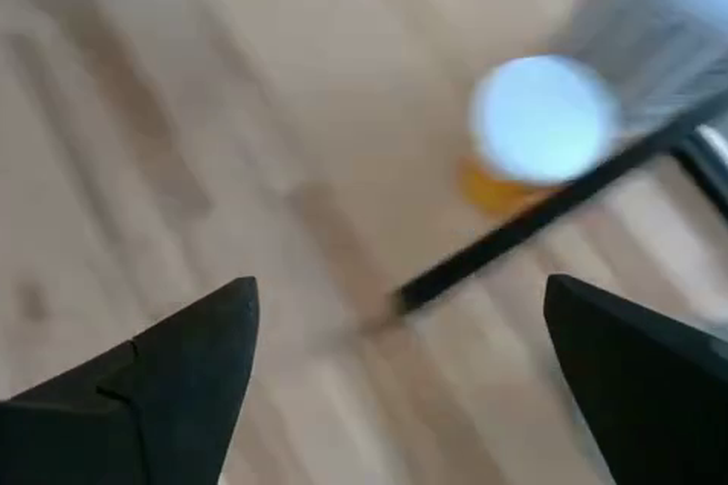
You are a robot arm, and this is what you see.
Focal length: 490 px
(1) Tearing strips off a print of this image starting at its top, which of the white bottle @ x=696, y=3 or the white cap @ x=544, y=105 is torn away first?
Solution: The white bottle
(2) Suppose a check flags an error unless the white bottle @ x=696, y=3 sits right of the gripper from the camera's view. Would the check pass?
Solution: Yes
(3) Seen from the wrist camera, should the robot steer its gripper left or right to retreat from the white cap @ x=544, y=105?
Solution: Left
(4) If the white cap @ x=544, y=105 and the white bottle @ x=696, y=3 swapped places, on which side of the white bottle @ x=696, y=3 would the white cap @ x=544, y=105 then be in the image, left or right?
Solution: Right
